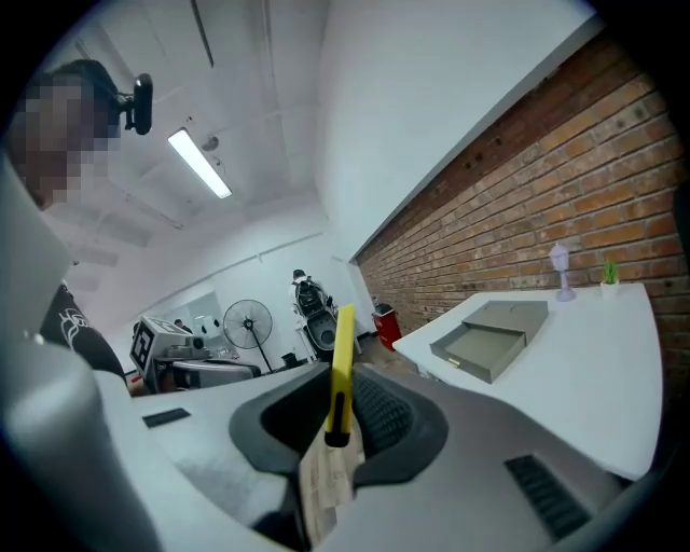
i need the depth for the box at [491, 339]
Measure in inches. 14.2 inches
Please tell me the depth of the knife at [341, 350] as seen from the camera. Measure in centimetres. 10.8 centimetres
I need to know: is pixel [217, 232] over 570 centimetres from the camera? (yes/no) No
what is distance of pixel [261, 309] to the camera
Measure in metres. 2.361 metres
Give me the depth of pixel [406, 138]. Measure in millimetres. 666 millimetres
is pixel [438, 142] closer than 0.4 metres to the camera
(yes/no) No
